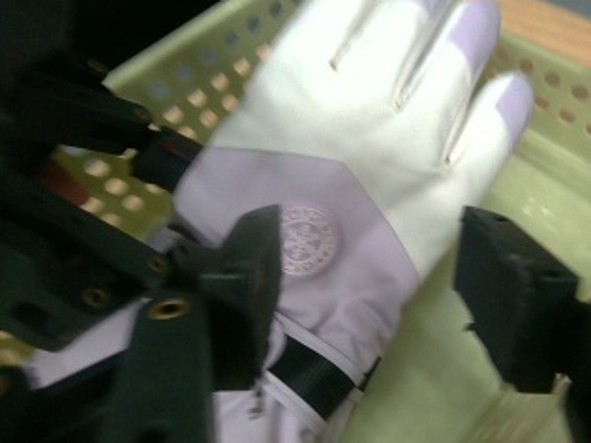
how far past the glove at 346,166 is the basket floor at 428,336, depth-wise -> about 0.038 meters
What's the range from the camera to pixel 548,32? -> about 0.259 meters
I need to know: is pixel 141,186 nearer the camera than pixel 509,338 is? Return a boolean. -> false
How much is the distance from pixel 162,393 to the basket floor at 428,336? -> about 0.154 meters
